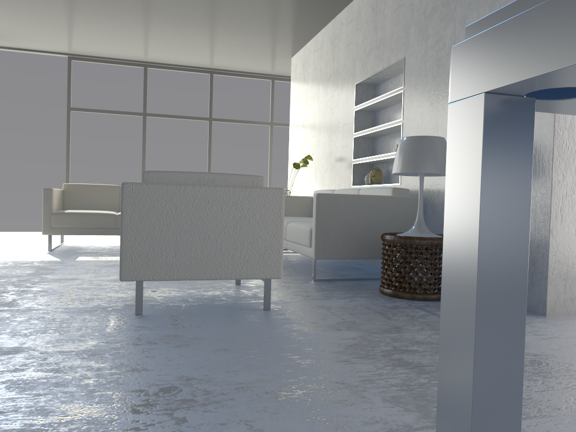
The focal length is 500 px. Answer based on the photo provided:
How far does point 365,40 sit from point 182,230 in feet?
10.1

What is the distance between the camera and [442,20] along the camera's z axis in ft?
11.1

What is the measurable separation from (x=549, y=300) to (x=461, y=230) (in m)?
1.93

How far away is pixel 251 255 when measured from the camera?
7.73 feet

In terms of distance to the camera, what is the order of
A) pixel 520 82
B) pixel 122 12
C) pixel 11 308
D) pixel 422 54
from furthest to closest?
1. pixel 122 12
2. pixel 422 54
3. pixel 11 308
4. pixel 520 82

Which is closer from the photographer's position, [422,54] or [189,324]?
[189,324]

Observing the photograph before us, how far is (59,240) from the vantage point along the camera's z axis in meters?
5.81

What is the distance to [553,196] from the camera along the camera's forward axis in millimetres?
2455

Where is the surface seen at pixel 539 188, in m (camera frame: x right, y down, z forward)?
(1.27, -0.14, 2.53)

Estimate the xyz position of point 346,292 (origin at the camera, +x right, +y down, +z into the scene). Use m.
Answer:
(0.35, 0.45, 2.95)

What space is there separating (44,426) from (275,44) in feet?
19.0

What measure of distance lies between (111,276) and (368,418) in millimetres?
2483

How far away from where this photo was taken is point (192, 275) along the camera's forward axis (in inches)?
89.8

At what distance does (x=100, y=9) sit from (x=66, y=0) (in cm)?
35

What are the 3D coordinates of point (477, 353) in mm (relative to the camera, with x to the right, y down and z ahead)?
(315, 229, 830)

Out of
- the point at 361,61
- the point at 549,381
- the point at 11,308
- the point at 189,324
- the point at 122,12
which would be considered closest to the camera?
the point at 549,381

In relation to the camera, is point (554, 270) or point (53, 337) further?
point (554, 270)

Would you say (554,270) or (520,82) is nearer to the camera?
(520,82)

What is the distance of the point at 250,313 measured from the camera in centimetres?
234

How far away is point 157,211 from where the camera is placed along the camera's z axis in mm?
2228

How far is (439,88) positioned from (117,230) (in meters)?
3.21

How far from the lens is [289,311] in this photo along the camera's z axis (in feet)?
7.86

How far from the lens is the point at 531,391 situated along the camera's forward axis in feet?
4.75
